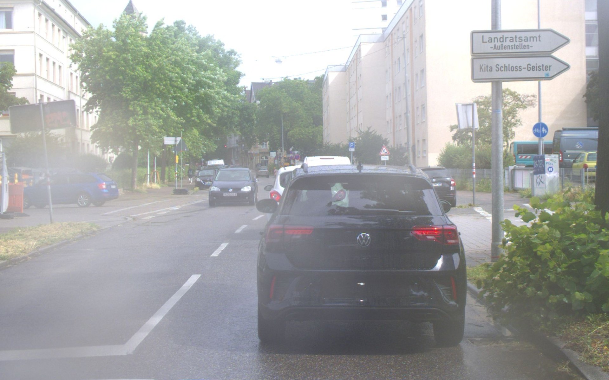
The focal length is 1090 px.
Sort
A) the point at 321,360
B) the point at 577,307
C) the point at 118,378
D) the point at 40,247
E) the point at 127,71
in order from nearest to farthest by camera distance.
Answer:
the point at 118,378 < the point at 321,360 < the point at 577,307 < the point at 40,247 < the point at 127,71

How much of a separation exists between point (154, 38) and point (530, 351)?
60.5 metres

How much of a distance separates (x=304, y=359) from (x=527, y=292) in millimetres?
2287

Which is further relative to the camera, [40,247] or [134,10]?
[134,10]

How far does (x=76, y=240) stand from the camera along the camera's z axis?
2332 centimetres

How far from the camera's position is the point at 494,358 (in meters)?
8.85

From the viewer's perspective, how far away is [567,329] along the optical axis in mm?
9138

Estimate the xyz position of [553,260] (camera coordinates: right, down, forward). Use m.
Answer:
(2.18, 0.64, 9.44)

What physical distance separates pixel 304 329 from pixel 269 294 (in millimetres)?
398

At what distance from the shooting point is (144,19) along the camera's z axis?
64.8m

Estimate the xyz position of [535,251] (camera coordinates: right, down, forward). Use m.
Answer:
(2.10, 0.59, 9.81)

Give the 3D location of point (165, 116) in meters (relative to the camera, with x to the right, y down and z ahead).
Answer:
(-8.12, -4.15, 64.55)

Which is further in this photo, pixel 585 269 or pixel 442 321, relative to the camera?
pixel 585 269

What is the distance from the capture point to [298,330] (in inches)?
352

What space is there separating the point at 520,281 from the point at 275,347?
7.84 ft

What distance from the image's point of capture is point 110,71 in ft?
209

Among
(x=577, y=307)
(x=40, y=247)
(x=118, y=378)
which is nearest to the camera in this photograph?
(x=118, y=378)

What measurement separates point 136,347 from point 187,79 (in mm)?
55909

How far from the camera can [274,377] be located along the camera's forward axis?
340 inches

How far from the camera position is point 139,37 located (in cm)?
6375

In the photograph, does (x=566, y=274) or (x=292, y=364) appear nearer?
(x=292, y=364)

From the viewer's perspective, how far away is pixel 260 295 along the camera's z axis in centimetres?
883

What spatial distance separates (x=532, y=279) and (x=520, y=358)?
31.2 inches
